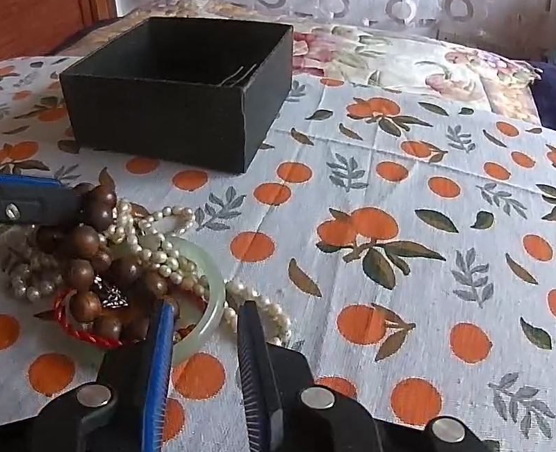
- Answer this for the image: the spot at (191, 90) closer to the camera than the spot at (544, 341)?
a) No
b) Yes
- a
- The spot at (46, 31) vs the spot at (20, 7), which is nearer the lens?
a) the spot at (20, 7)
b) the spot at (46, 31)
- a
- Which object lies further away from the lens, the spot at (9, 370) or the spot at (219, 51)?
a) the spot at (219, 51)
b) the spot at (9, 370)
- a
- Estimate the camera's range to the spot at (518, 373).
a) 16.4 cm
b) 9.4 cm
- a
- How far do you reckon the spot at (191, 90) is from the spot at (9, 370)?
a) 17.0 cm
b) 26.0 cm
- a
